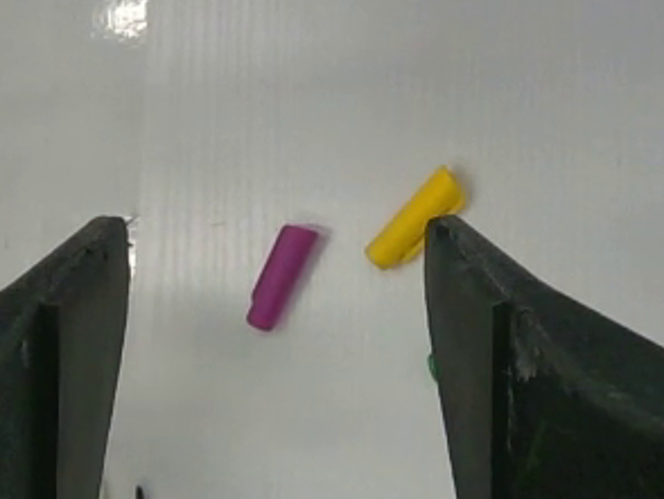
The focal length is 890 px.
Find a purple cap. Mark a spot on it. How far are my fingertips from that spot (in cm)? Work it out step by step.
Where the fingertips would meet: at (274, 234), depth ≈ 15.0 cm
Purple cap: at (294, 247), depth ≈ 32.4 cm
Forward = object depth − fingertip depth = 32.4 − 15.0 = 17.4 cm
Right of the fingertips ≈ 0.6 cm
Down from the fingertips ≈ 2.3 cm
Distance = √(forward² + right² + down²) = √(17.4² + 0.6² + 2.3²) = 17.6 cm
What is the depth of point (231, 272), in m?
0.341
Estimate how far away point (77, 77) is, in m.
0.378
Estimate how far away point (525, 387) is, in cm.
8.8
